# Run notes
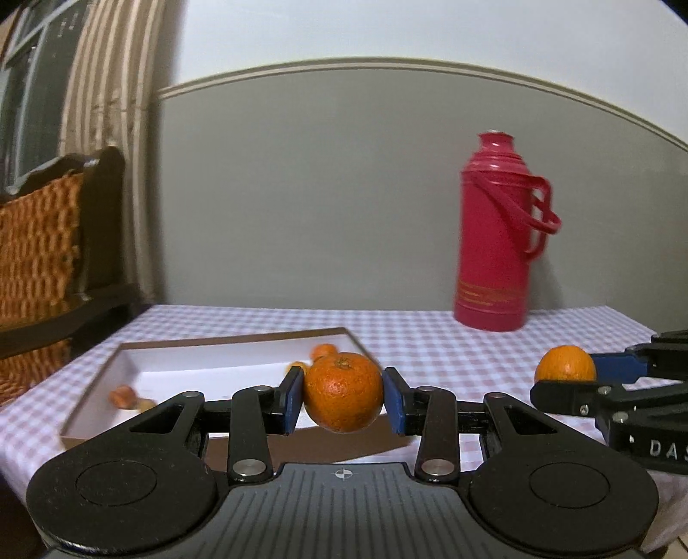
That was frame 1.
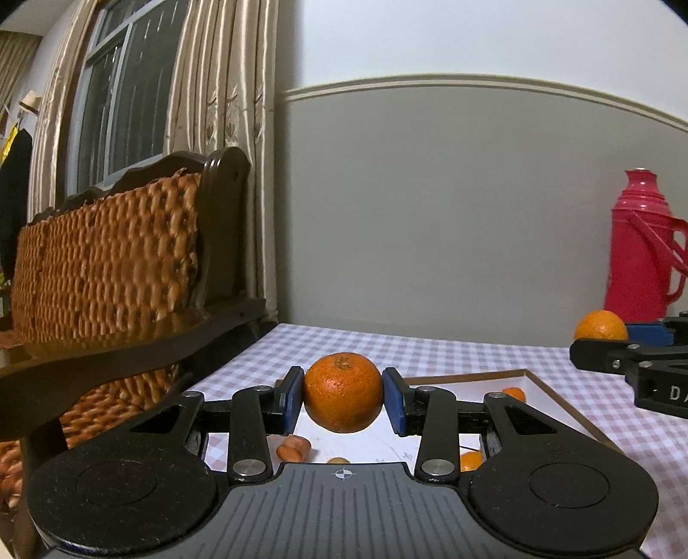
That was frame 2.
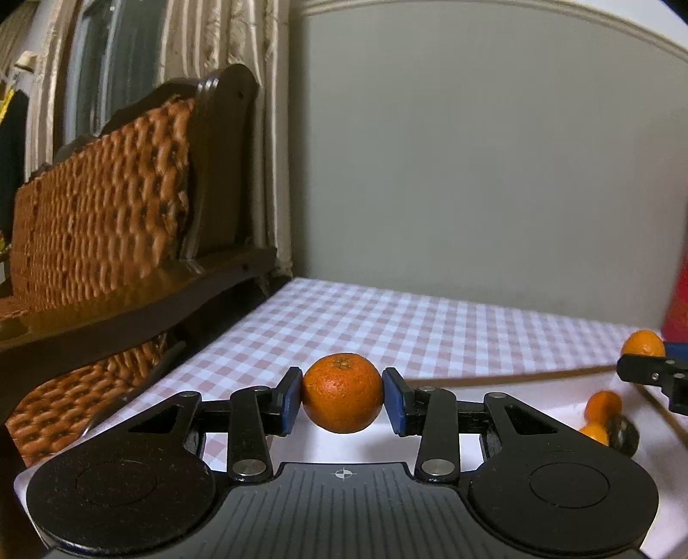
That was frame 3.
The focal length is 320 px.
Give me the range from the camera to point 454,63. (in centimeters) 40.1 centimeters.
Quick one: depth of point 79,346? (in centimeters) 22.5 centimeters.
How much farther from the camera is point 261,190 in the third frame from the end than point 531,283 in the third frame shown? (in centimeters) 18.7 centimeters.
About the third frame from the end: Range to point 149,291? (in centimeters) 69.7 centimeters.
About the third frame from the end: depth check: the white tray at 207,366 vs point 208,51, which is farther Point 208,51.
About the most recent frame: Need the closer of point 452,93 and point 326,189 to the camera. Point 452,93.
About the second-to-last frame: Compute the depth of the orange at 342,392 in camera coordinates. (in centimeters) 12.9 centimeters.
